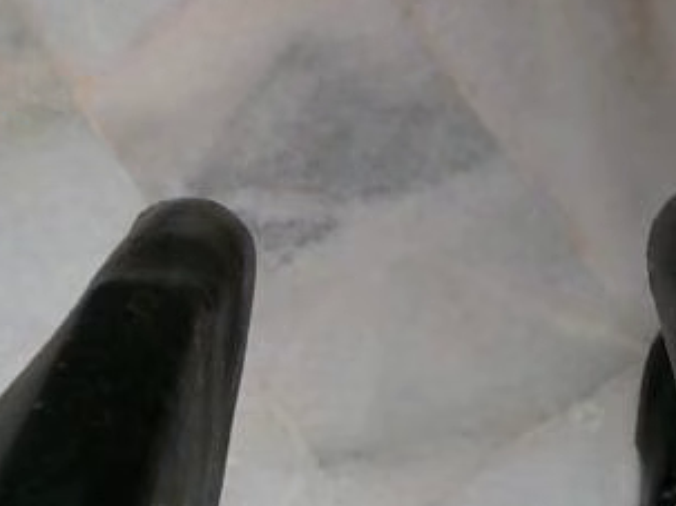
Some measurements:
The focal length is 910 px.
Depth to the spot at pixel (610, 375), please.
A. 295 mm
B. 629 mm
B.
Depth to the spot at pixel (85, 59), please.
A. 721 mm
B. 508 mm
A.
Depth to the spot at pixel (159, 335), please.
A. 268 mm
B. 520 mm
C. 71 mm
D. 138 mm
C.
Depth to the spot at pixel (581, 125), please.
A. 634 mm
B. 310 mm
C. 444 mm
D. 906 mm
A.
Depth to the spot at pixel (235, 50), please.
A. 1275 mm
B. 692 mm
B.
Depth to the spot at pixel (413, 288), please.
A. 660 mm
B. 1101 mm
A.
